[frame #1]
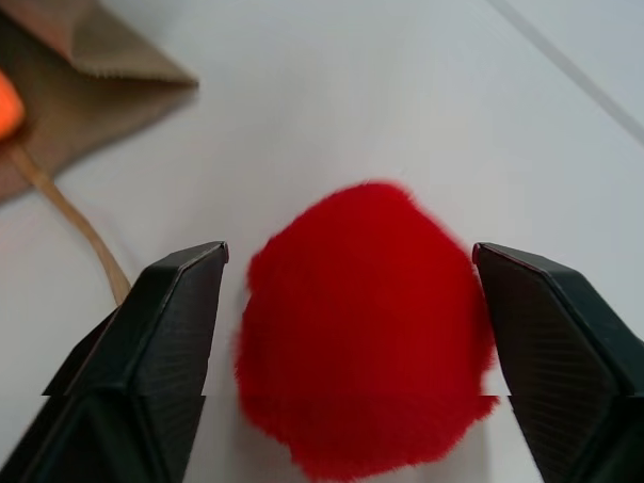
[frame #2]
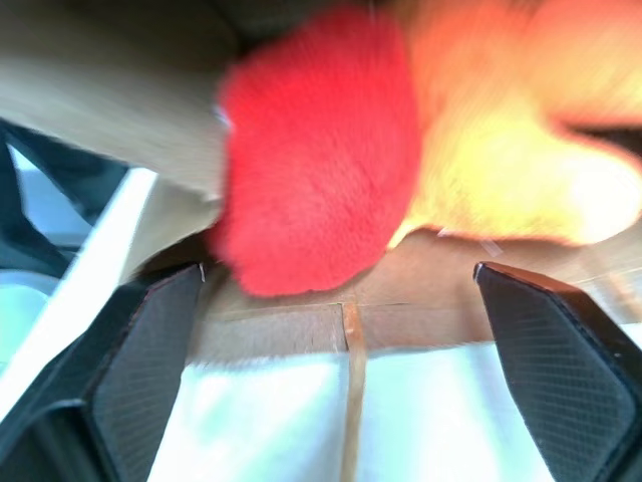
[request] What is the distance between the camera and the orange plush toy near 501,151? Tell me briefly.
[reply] Somewhere near 0.103 metres.
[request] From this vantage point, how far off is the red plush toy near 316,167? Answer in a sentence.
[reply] The camera is 0.088 metres from the red plush toy near 316,167.
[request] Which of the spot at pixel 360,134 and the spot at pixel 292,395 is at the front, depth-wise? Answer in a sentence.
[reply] The spot at pixel 360,134 is the nearer one.
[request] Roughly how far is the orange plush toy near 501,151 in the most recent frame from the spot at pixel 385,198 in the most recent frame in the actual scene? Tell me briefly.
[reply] roughly 0.035 metres
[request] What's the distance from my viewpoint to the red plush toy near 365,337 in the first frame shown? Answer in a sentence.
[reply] It's about 0.081 metres away.
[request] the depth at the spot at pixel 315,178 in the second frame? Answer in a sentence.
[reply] It's about 0.088 metres away.
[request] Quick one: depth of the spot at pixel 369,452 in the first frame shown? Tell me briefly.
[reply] Depth: 0.081 metres.
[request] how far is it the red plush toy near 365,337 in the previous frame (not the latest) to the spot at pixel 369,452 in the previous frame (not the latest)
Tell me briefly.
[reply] Close to 0.022 metres.
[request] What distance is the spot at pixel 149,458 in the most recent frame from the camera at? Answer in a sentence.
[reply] The camera is 0.072 metres from the spot at pixel 149,458 in the most recent frame.
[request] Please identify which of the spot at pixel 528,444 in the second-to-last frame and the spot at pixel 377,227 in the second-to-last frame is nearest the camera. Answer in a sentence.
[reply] The spot at pixel 528,444 in the second-to-last frame is nearer the lens.
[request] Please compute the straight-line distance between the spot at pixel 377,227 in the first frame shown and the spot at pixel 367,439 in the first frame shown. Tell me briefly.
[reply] Around 0.045 metres.
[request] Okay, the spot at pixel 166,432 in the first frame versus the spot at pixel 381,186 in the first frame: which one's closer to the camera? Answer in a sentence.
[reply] It looks like the spot at pixel 166,432 in the first frame is nearer.
